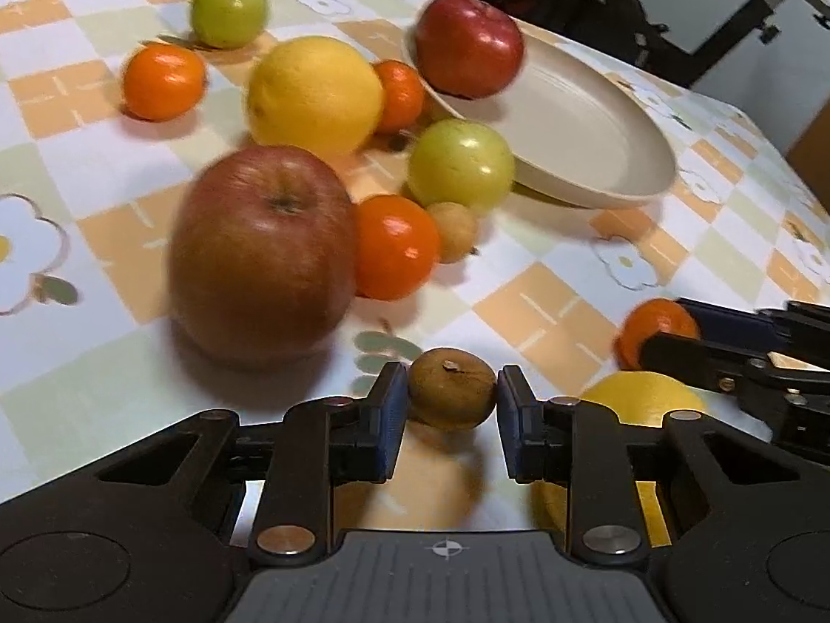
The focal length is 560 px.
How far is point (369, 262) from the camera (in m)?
0.19
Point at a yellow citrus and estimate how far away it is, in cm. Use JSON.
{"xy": [313, 95], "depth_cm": 21.0}
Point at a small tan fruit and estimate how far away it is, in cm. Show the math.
Pixel: (453, 385)
Opposite edges: (452, 348), (452, 430)
Span in pixels = 430 − 348 = 82 px
True span ≈ 2.3 cm
Distance from the camera = focal length × true span / span in pixels = 560 × 2.3 / 82 = 15.7 cm
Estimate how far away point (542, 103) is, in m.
0.38
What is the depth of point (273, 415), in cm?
15.8
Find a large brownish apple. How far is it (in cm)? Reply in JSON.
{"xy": [264, 235], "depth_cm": 13.8}
